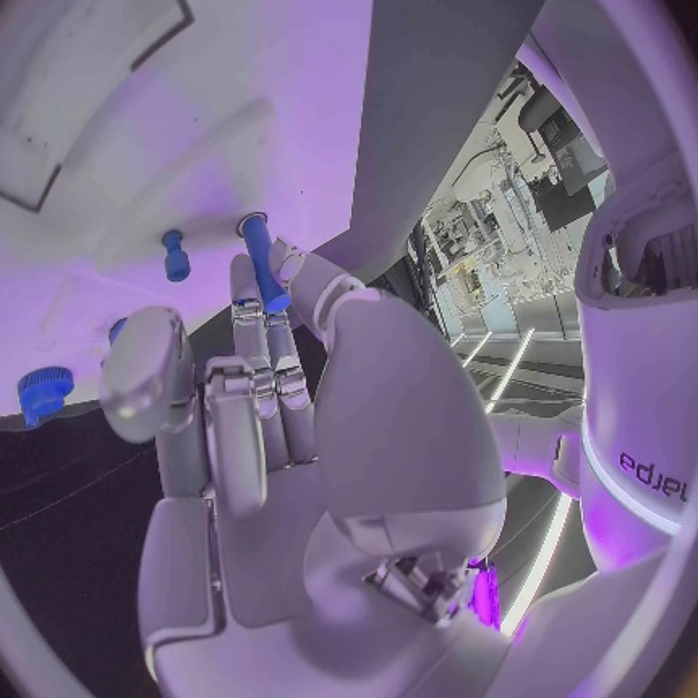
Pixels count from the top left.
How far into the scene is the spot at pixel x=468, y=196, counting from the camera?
It's about 223.4 centimeters away.
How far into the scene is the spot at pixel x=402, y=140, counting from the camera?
It's about 14.1 centimeters away.
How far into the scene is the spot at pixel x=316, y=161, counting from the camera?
It's about 11.7 centimeters away.
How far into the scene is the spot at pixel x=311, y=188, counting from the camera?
It's about 13.8 centimeters away.
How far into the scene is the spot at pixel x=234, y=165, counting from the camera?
It's about 8.2 centimeters away.
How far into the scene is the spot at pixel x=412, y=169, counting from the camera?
It's about 19.0 centimeters away.
